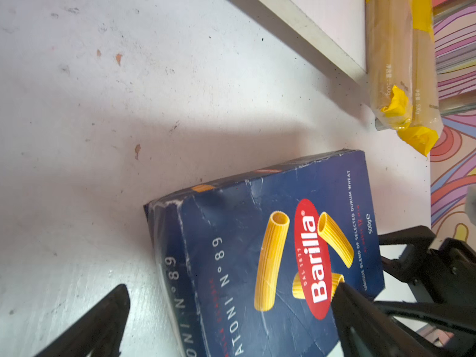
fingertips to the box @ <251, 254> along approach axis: 3cm.
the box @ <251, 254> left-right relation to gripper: Right.
